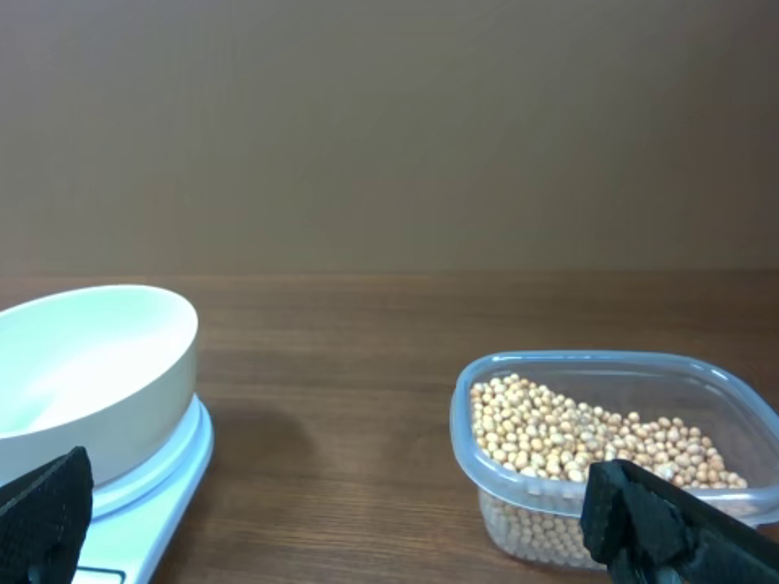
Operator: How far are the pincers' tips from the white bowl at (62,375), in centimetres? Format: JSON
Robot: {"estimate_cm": 36.0}
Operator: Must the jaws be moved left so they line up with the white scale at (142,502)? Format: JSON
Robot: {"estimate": true}
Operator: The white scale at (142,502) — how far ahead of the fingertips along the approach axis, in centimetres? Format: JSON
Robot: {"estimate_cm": 15.4}
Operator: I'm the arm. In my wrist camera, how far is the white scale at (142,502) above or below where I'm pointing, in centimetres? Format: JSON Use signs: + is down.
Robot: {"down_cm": 16.8}
